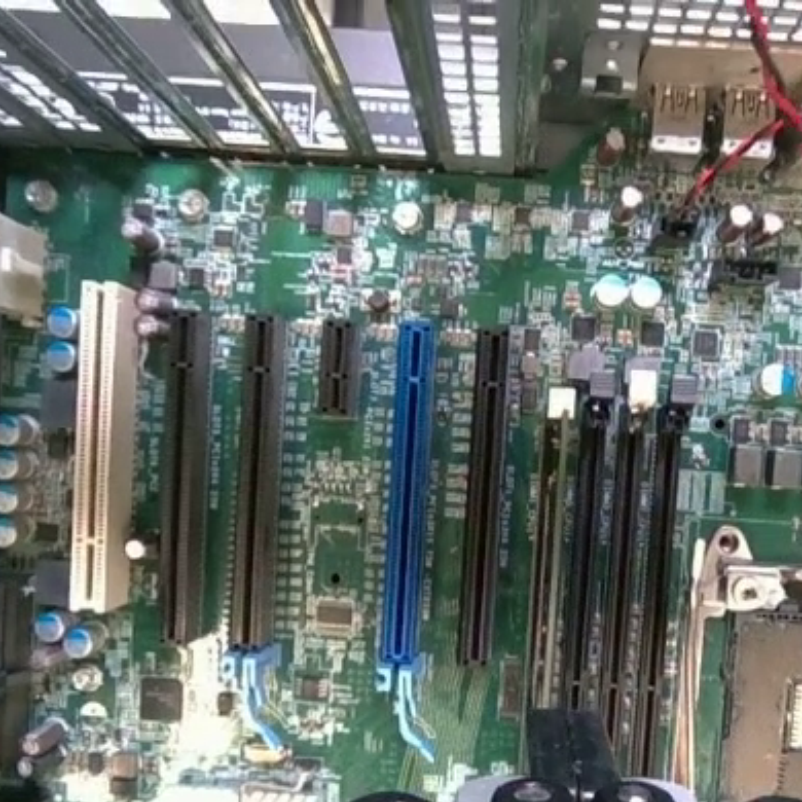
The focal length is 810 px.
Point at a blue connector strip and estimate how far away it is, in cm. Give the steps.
Location: (410, 447)
Edge pixels: (405, 739), (407, 321)
Size in the image = sqrt((407 - 405)**2 + (739 - 321)**2) = 418 px
Actual size ~ 11.0 cm
Distance = focal length * actual size / size in the image = 810 * 11.0 / 418 = 21.3 cm
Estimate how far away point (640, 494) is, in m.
0.220
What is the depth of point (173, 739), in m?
0.226
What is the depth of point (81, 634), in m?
0.216
